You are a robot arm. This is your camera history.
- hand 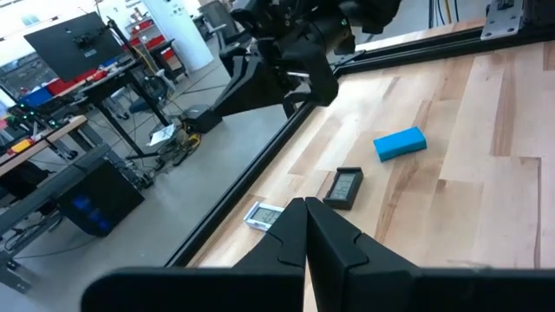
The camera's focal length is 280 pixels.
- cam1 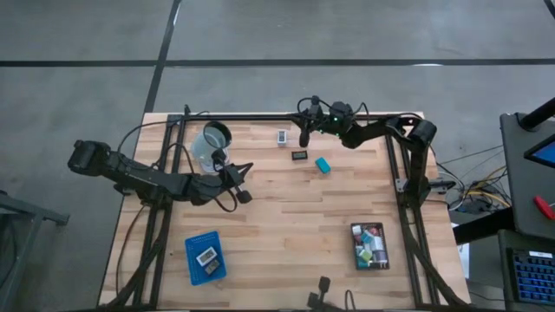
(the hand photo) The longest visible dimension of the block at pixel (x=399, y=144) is 6.4 centimetres.
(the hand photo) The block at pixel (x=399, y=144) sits 37.4 centimetres from the camera.
